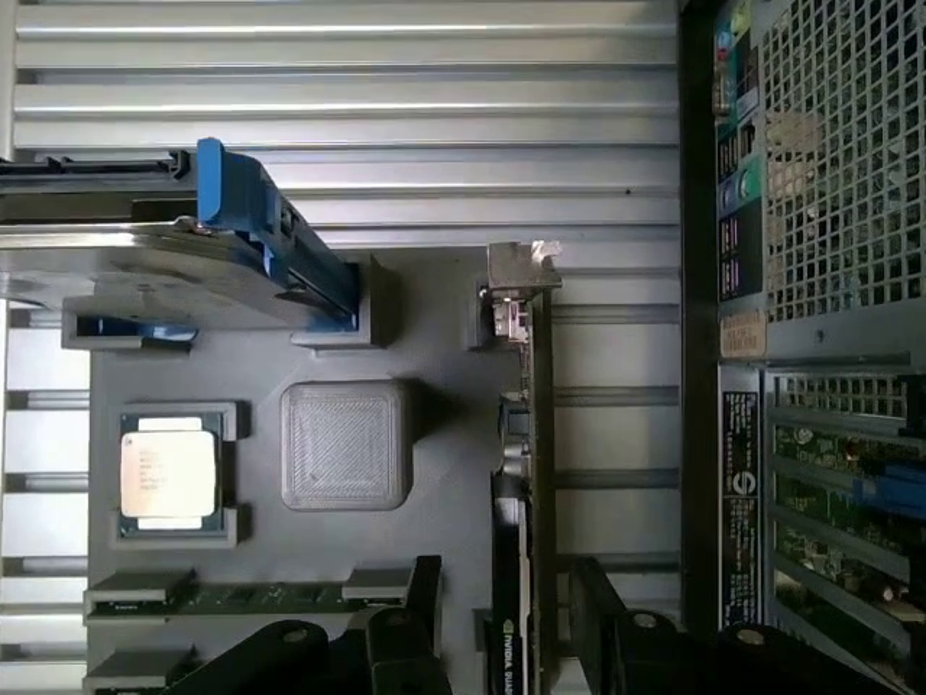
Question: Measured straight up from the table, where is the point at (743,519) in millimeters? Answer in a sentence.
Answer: Its height is 20 millimeters.

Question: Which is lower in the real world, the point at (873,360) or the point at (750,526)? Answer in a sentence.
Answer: The point at (750,526) is lower.

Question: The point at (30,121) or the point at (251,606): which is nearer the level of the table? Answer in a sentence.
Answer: It's the point at (30,121).

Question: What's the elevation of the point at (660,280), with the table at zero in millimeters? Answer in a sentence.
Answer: It's 0 millimeters up.

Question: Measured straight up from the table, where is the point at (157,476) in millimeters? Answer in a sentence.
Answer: It's 24 millimeters up.

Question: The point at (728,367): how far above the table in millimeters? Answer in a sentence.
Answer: It's 19 millimeters up.

